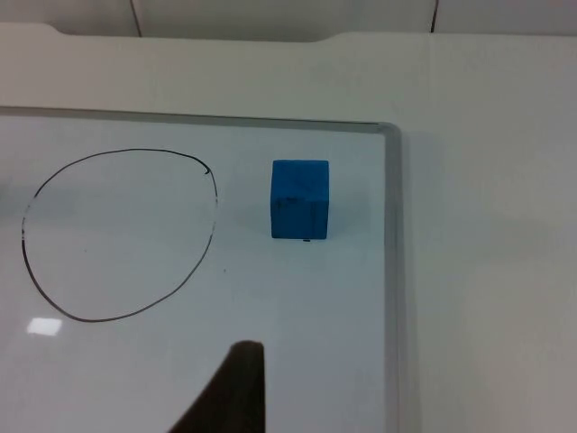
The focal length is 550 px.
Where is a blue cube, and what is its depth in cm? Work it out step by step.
Location: (299, 188)
Edge pixels: (299, 161), (299, 238)
Span in pixels = 238 - 161 = 77 px
Physical span: about 6.8 cm
Depth = focal length * physical span / span in pixels = 550 * 6.8 / 77 = 48.6 cm
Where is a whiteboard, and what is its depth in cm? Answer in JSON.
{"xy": [119, 225], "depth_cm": 51.2}
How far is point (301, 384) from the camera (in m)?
0.40
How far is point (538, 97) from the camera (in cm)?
62.1
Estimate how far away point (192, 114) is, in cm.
62.5
